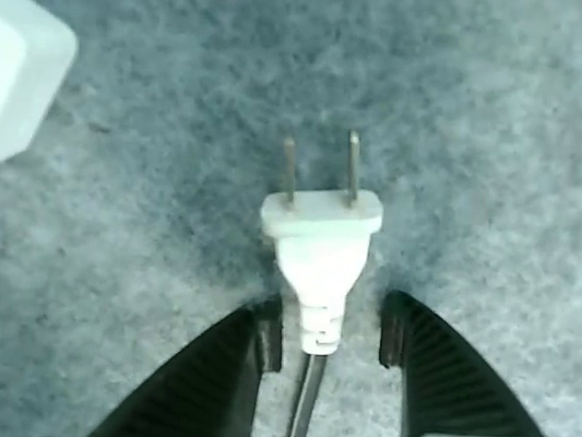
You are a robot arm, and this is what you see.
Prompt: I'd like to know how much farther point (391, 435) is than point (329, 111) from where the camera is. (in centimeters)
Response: 3.7

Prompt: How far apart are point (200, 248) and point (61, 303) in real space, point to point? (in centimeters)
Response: 3.6

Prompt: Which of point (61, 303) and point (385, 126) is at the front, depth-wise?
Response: point (385, 126)

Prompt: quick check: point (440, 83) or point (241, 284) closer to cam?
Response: point (440, 83)

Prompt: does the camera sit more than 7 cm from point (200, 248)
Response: yep

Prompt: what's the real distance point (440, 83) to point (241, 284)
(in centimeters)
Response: 5.6

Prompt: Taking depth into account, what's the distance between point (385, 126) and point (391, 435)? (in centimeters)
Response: 7.9

